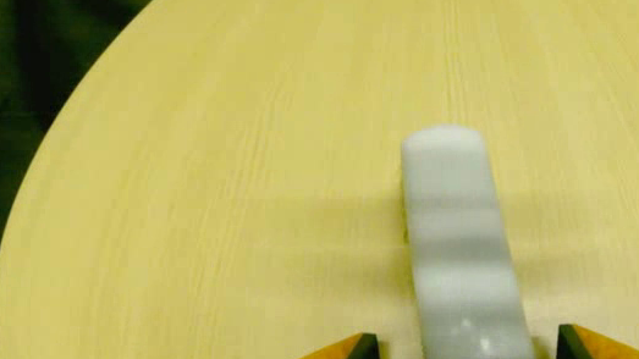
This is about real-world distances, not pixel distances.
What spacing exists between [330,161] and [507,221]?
0.346ft

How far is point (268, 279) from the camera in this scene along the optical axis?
0.19 m

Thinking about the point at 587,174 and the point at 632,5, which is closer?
the point at 587,174

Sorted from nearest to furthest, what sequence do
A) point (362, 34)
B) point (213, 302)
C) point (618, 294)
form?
point (618, 294), point (213, 302), point (362, 34)

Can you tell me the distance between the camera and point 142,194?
0.25m

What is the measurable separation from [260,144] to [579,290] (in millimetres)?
204

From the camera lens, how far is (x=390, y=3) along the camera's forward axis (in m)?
0.31

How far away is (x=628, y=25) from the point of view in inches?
9.33

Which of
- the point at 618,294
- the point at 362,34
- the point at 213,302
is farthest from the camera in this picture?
the point at 362,34

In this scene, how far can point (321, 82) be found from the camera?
26.6 cm

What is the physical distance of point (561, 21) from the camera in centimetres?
25.4

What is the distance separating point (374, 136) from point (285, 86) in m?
0.09

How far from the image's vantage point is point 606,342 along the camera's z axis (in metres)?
0.10

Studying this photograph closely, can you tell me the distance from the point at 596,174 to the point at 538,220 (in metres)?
0.05

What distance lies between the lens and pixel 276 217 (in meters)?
0.21

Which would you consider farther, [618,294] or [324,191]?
[324,191]

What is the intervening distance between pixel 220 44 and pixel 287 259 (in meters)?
0.24

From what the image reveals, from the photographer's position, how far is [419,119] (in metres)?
0.23

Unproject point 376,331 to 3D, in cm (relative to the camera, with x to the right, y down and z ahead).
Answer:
(2.1, 7.8, 16.2)

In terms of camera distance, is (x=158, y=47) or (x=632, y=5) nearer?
(x=632, y=5)

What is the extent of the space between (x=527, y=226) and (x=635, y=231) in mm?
62

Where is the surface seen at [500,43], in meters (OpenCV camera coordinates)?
(0.130, -0.119, 0.252)

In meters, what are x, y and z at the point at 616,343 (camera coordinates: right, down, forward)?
(0.096, 0.070, 0.094)
